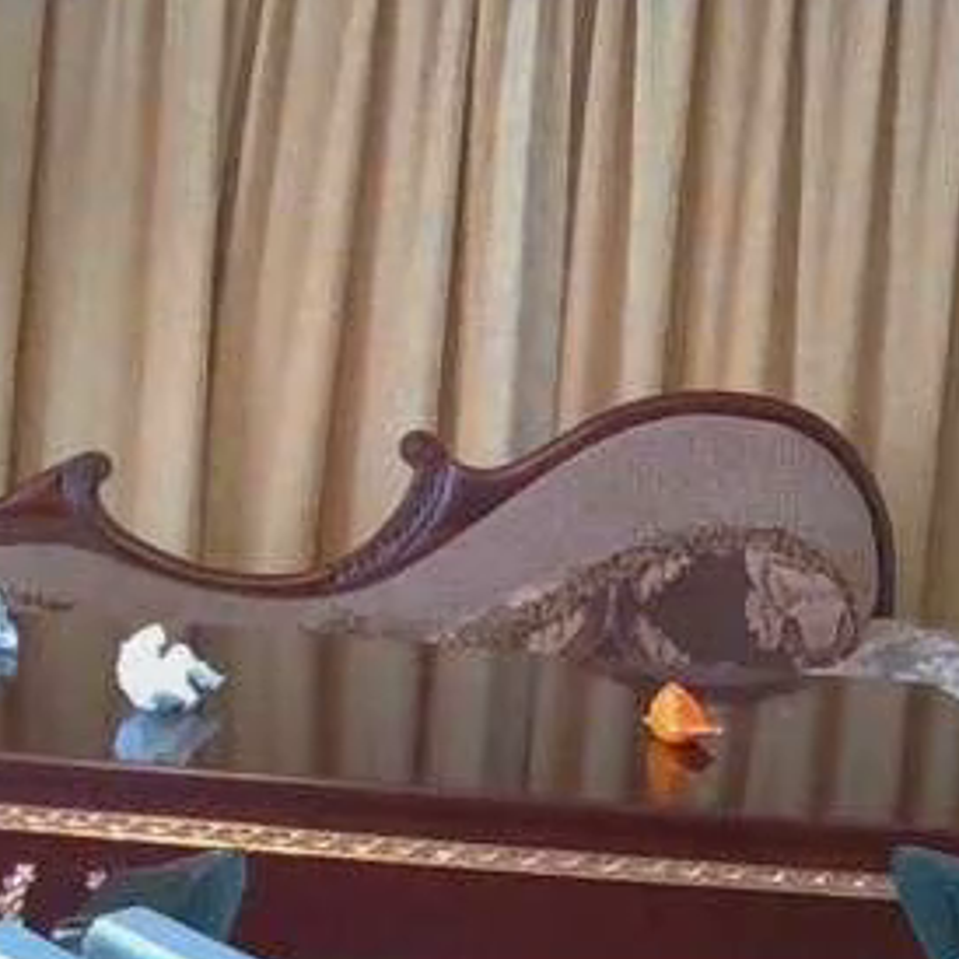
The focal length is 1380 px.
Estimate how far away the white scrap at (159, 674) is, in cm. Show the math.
True span ≈ 5.5 cm
Edges: (125, 647), (196, 703)
Apparent span = √((196 - 125)² + (703 - 647)²) = 90 px
Depth = focal length × true span / apparent span = 1380 × 5.5 / 90 = 84.3 cm
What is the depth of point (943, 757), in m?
0.873
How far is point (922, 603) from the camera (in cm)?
291.1
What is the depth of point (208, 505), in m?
2.866
